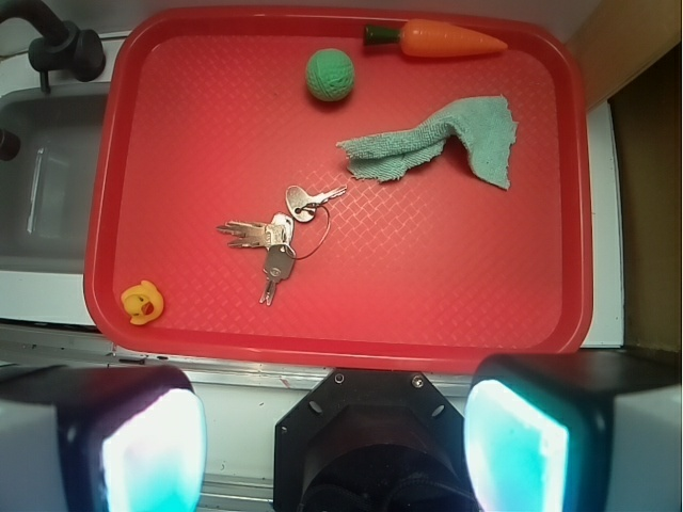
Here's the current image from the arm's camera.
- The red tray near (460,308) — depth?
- 30 cm
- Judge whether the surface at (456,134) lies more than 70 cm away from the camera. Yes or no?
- no
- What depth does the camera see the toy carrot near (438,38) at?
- 30 cm
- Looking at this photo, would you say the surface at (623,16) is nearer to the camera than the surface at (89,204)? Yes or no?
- yes
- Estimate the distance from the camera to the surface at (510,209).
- 30 cm
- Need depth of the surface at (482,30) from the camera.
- 30 cm
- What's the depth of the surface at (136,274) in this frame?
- 30 cm
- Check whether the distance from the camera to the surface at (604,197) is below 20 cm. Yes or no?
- no
